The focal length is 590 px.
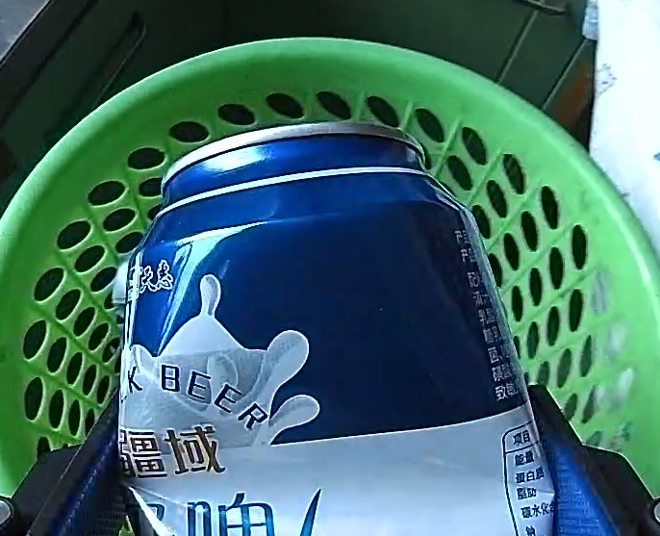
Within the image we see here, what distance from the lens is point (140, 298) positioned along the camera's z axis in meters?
0.100

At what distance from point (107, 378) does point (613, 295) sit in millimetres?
243

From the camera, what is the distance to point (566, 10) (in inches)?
19.57

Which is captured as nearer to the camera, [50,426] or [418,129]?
[50,426]

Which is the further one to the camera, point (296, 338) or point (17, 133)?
point (17, 133)

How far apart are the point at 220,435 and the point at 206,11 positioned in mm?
564

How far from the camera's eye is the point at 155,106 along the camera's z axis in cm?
23.1

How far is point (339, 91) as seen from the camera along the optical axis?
0.866 feet

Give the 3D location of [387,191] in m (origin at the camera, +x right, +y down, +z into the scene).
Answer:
(0.009, -0.012, 0.095)

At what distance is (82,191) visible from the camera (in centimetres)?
22.1

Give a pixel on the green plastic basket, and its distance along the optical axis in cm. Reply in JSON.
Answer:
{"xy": [579, 215], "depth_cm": 24.8}

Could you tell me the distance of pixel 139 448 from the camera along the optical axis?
91 millimetres

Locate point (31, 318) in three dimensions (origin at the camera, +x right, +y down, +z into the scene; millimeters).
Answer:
(-112, 20, 203)

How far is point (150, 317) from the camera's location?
9.7 centimetres

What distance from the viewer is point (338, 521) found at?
0.080 metres

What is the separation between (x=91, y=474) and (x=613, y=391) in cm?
21.4

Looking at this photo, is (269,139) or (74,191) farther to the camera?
(74,191)

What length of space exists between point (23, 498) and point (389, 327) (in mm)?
63
